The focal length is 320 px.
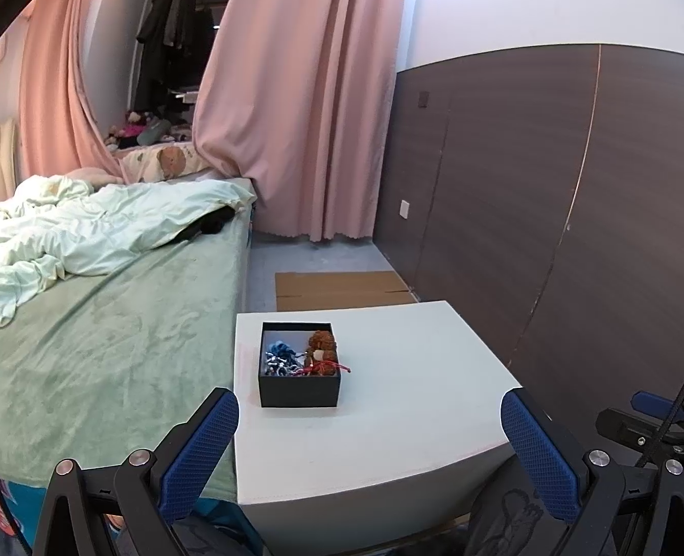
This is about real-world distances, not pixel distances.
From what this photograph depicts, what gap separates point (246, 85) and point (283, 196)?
2.354ft

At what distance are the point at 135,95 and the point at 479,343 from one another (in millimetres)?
2639

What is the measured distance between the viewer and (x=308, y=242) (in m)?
2.12

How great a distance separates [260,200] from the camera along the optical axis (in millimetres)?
1810

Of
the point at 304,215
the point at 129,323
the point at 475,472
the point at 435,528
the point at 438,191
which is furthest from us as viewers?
the point at 304,215

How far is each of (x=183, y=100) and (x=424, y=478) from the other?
2144 mm

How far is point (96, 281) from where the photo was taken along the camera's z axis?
1.991ft

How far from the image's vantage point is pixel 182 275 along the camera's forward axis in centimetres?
69.3

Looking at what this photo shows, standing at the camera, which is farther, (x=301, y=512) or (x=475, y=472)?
(x=475, y=472)

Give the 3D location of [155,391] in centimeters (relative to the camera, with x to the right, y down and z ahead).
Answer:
(-27.7, 16.0, 38.1)

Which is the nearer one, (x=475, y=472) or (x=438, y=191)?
(x=475, y=472)

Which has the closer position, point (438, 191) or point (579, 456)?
point (579, 456)

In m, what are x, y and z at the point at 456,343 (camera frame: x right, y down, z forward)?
(0.213, 0.120, 0.549)

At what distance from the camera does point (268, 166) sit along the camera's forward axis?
173.9 cm

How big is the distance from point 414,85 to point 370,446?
1768mm

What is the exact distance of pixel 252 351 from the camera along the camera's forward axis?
49.0cm

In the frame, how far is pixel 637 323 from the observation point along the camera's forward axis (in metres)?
0.47

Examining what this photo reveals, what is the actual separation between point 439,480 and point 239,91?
6.127 ft

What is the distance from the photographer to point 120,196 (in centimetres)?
108.6

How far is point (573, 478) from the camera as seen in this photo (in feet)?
0.18

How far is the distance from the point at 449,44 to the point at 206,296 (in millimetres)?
1550

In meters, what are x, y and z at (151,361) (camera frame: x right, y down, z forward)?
(-0.313, 0.129, 0.432)

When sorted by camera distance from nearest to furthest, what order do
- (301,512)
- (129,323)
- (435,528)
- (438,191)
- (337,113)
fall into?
1. (301,512)
2. (129,323)
3. (435,528)
4. (438,191)
5. (337,113)
